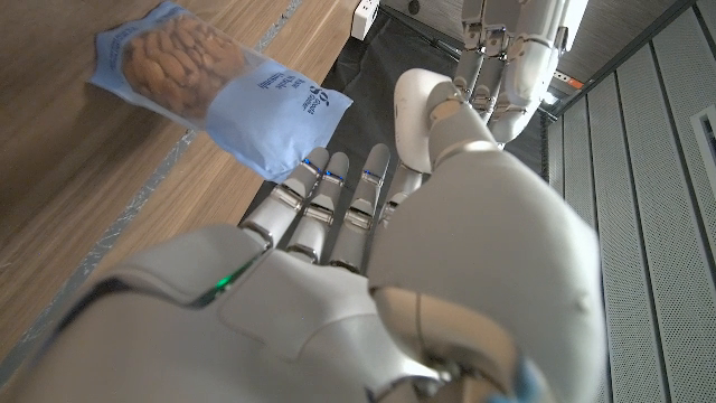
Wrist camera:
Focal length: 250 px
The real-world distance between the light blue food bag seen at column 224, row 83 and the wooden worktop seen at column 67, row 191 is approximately 15.1 cm.
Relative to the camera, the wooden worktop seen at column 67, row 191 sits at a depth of 20.1 cm.
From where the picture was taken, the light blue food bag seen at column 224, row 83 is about 20.2 cm away.
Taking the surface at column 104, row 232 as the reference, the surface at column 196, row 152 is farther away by 8.2 cm.
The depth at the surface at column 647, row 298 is 113.8 cm.
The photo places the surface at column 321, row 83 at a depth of 75.9 cm.
